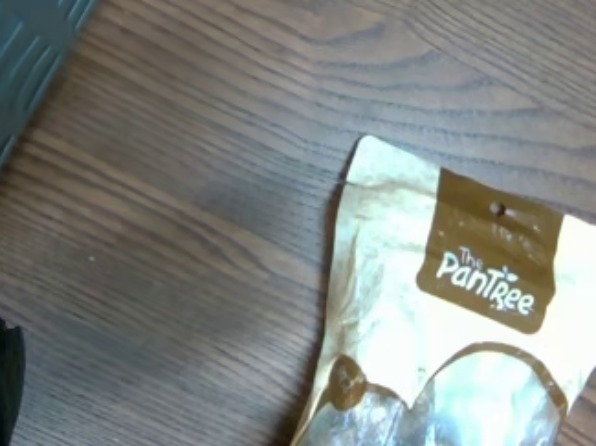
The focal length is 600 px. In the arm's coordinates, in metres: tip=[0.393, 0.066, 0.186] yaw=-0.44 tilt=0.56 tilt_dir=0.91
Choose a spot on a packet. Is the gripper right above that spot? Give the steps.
Packet: pixel (483, 281)
Where the gripper would land: (243, 240)
Error right in the image ≈ 0.111 m
Error up in the image ≈ -0.017 m
Image right, in the arm's axes = (cos(yaw), sin(yaw)) = (cos(-0.44), sin(-0.44)) = (0.905, -0.426)
Image up, in the arm's axes = (-sin(yaw), cos(yaw)) = (0.426, 0.905)
Move = error right * image right + error up * image up = 0.111 * (0.905, -0.426) + (-0.017) * (0.426, 0.905) = (0.093, -0.063) m
New position = tip + move = (0.393, 0.066) + (0.093, -0.063) = (0.486, 0.003) m
Length of the move = sqrt(0.093^2 + (-0.063)^2) = 0.112 m
Lined up (within 0.02 m)? 0.112 >= 0.02, so no
